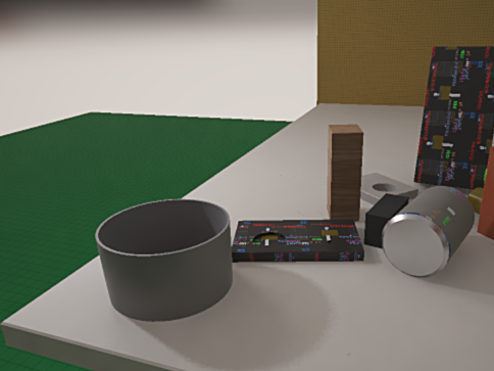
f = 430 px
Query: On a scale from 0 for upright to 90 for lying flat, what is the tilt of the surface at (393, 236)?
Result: about 0 deg
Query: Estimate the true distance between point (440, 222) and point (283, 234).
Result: about 193 mm
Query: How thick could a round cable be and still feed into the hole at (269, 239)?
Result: about 42 mm
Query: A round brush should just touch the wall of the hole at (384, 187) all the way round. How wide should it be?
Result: about 40 mm
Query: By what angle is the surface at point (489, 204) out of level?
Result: about 90 deg
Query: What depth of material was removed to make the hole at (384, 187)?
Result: about 13 mm
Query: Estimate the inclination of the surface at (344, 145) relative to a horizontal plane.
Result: about 90 deg
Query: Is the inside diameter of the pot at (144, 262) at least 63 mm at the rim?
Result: yes
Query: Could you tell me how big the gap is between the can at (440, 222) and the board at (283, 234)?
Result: about 24 mm
